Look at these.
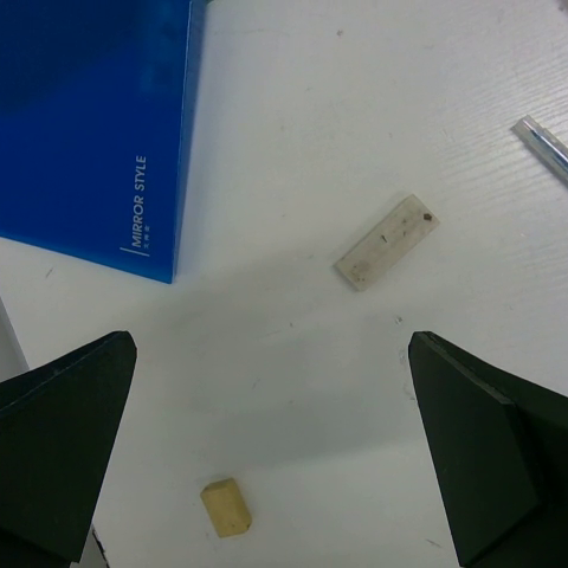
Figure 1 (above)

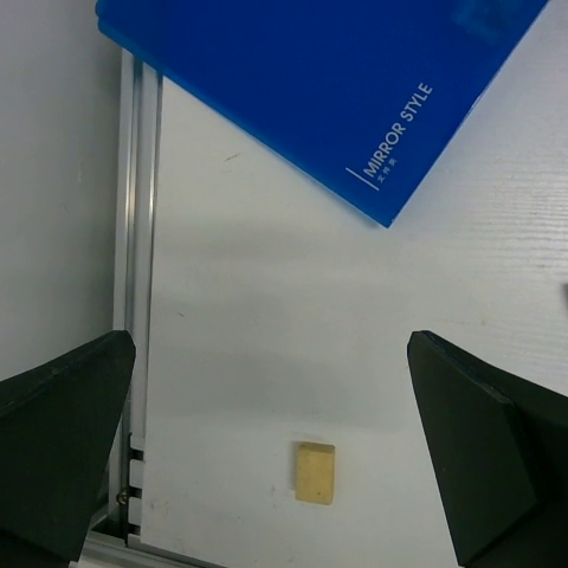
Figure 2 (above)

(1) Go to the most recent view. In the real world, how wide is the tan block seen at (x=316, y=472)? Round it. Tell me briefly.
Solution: 0.02 m
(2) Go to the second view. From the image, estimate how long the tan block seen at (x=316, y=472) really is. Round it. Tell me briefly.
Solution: Looks like 0.03 m.
